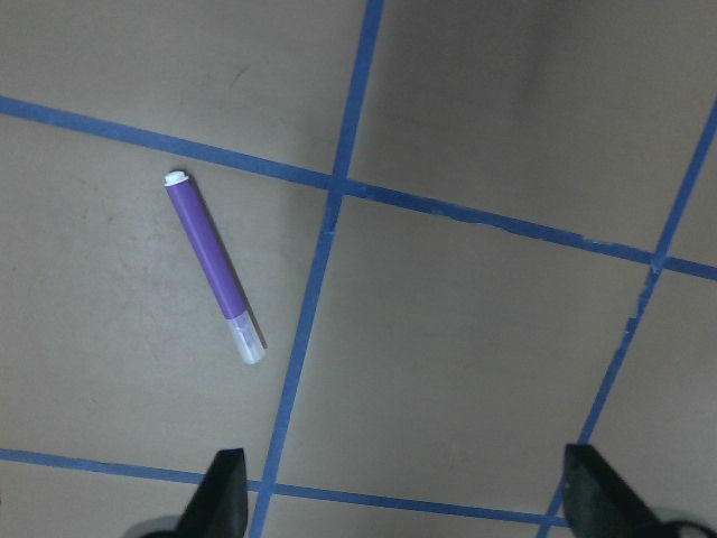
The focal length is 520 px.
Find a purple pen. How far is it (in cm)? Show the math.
Pixel: (183, 193)
Opposite edges: (173, 172), (259, 360)
Span in the image = √((259 − 173)² + (360 − 172)²) = 207 px
True span ≈ 13.5 cm
Depth = focal length × true span / span in the image = 520 × 13.5 / 207 = 33.9 cm
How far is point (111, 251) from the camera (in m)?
0.329
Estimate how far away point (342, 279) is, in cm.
35.3
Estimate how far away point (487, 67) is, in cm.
32.1
